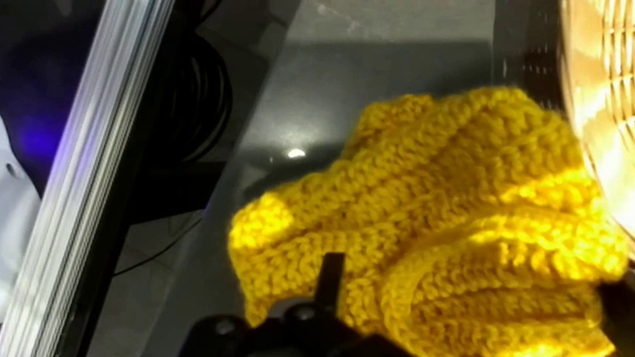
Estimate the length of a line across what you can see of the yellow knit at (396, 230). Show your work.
True span ≈ 14.3 cm
Opposite edges: (230, 232), (617, 229)
Span in pixels = sqrt((617 - 230)^2 + (232 - 229)^2) = 387 px
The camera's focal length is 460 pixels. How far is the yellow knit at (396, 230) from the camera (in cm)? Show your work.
Distance = focal length * true span / span in pixels = 460 * 14.3 / 387 = 17.0 cm
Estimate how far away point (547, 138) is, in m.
0.146
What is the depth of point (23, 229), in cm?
30.6
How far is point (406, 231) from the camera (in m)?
0.170
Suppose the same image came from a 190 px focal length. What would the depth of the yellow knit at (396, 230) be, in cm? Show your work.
Distance = focal length * true span / span in pixels = 190 * 14.3 / 387 = 7.0 cm
